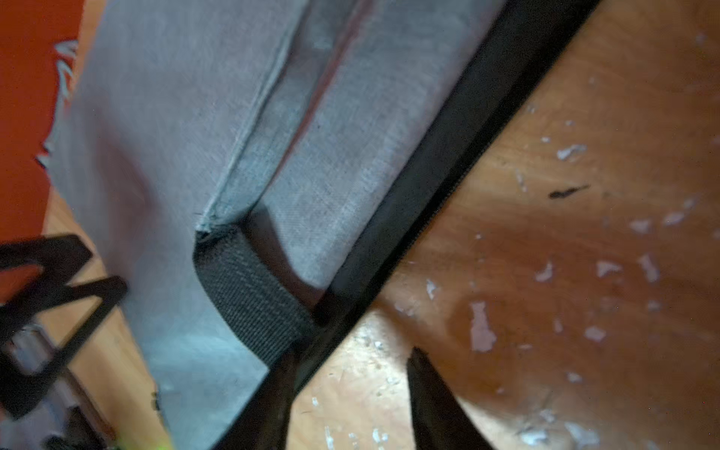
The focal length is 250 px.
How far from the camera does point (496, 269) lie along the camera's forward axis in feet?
0.350

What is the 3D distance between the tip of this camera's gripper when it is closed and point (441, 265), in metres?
0.055

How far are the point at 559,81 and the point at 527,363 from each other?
105mm

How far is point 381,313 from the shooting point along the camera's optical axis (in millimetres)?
128

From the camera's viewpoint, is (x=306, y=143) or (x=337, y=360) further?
(x=337, y=360)

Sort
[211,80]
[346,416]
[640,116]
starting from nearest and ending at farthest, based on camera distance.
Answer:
[640,116] → [211,80] → [346,416]

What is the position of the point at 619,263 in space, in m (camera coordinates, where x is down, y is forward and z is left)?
(0.013, 0.090, -0.094)

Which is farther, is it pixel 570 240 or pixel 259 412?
pixel 570 240

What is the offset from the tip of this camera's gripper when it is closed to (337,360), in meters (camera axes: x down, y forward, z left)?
(0.019, 0.043, 0.010)

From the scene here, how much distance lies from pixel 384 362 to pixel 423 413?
4.7 centimetres

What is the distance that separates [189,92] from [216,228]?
0.062m

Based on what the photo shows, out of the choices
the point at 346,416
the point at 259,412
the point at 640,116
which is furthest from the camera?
the point at 346,416

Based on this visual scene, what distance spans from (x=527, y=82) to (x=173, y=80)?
0.162 m

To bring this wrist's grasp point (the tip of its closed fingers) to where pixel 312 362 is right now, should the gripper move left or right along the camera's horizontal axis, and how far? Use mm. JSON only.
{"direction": "left", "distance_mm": 24}

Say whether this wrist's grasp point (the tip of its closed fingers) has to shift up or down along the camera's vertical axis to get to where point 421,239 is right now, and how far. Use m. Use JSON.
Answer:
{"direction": "up", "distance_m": 0.044}

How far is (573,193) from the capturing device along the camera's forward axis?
96 mm

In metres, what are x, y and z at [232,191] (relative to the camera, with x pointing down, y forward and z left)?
(-0.013, 0.109, 0.053)

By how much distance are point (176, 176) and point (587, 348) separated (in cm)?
19.1

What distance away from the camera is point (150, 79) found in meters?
0.138

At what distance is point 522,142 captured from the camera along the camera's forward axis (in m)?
0.103

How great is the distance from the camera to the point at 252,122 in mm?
100

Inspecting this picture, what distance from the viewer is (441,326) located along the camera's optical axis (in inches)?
4.55

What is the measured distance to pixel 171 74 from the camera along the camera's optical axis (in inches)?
5.03

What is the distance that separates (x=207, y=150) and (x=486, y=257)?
130 millimetres

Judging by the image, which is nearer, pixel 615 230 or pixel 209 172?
pixel 615 230

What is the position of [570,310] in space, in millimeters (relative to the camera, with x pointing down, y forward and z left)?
(31, 95, -82)

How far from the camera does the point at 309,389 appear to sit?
0.478 feet
